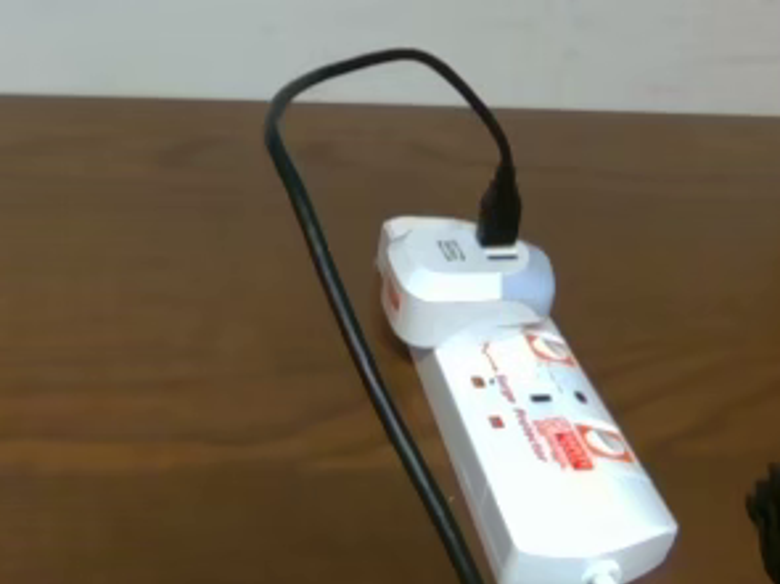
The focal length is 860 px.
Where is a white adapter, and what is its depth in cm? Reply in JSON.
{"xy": [572, 513], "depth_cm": 28.3}
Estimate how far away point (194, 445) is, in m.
0.33
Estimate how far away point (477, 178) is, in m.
0.54
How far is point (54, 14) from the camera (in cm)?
58.2
